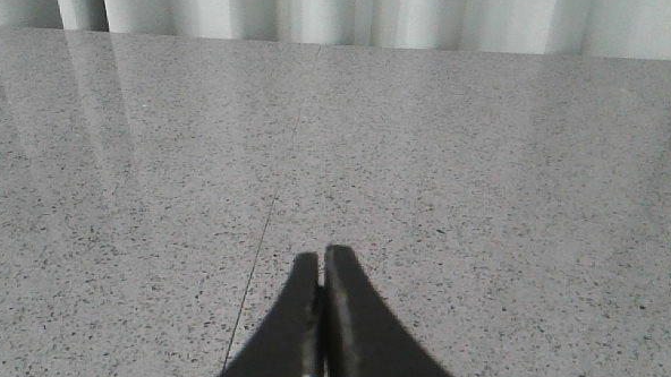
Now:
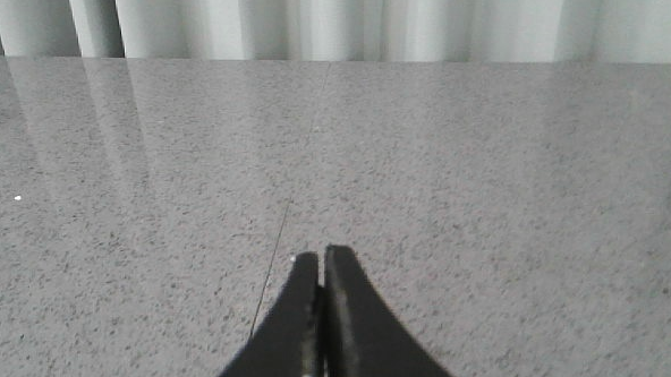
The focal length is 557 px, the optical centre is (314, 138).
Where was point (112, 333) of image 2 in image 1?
[91, 338]
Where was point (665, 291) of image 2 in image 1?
[642, 307]
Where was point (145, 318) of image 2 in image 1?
[125, 322]
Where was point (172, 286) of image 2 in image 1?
[153, 288]
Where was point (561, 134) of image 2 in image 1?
[549, 133]
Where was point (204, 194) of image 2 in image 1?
[187, 187]
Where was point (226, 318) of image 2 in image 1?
[206, 325]
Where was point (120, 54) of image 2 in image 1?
[104, 28]
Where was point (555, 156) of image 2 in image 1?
[542, 158]
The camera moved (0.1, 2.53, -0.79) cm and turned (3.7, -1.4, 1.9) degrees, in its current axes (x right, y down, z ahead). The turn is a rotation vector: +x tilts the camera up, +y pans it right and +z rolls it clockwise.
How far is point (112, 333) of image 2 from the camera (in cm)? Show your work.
Match in image 1: (91, 338)
Lens distortion: small
Corrected for the turn = (91, 338) rotated by (-3.7, 1.4, -1.9) degrees = (108, 385)
Shift in y = 385 - 333 = 52 px
Pixels from centre = 385 - 138 = 247 px
Depth = (focal length · move down - pixels from centre · move ahead) / shift = (557 · 2.53 - 247 · (-0.79)) / 52 = (1409.21 - (-195.13)) / 52 = 1604.34 / 52 = 30.9 cm
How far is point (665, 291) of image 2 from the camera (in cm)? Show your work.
Match in image 1: (642, 307)
Lens distortion: small
Corrected for the turn = (642, 307) rotated by (-3.7, 1.4, -1.9) degrees = (674, 338)
Shift in y = 338 - 291 = 47 px
Pixels from centre = 338 - 138 = 200 px
Depth = (focal length · move down - pixels from centre · move ahead) / shift = (557 · 2.53 - 200 · (-0.79)) / 47 = (1409.21 - (-158)) / 47 = 1567.21 / 47 = 33.3 cm
